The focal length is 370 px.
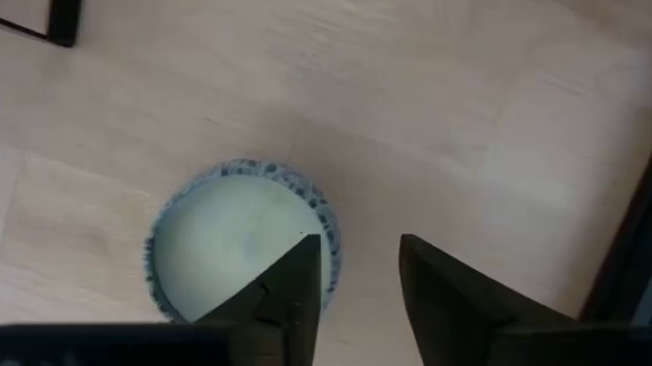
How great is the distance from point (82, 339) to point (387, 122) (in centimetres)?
12.2

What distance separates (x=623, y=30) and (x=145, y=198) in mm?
194

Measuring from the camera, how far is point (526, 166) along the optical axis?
14.2 centimetres

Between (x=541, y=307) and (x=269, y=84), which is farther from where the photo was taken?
(x=269, y=84)

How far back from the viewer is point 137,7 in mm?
137

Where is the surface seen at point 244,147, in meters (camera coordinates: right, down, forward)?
(-0.032, -0.014, 0.142)

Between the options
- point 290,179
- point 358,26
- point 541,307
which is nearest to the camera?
point 541,307

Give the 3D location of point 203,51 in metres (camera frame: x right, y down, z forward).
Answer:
(-0.047, -0.050, 0.139)

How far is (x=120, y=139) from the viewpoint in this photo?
0.467 feet

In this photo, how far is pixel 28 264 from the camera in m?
0.148

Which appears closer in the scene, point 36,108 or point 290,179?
point 290,179

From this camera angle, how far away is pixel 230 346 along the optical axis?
35 mm

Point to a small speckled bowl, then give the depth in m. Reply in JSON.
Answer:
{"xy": [243, 252], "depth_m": 0.117}

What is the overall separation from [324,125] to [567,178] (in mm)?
97

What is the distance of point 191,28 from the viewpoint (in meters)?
0.138

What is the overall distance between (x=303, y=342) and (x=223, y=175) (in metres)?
0.057

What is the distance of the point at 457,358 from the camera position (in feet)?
0.226

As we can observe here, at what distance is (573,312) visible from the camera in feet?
0.487
